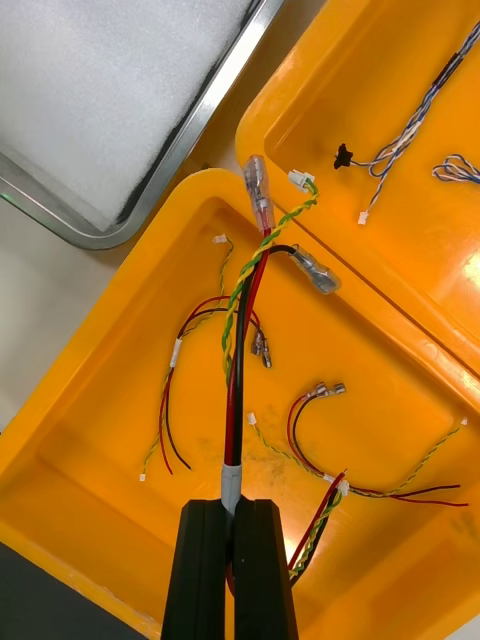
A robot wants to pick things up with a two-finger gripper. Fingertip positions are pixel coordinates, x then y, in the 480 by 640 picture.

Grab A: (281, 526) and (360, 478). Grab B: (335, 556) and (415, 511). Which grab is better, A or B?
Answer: A

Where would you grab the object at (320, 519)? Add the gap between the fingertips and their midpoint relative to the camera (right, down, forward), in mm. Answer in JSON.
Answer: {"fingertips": [[298, 499], [341, 521]], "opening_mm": 40, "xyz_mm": [69, 148, 305]}

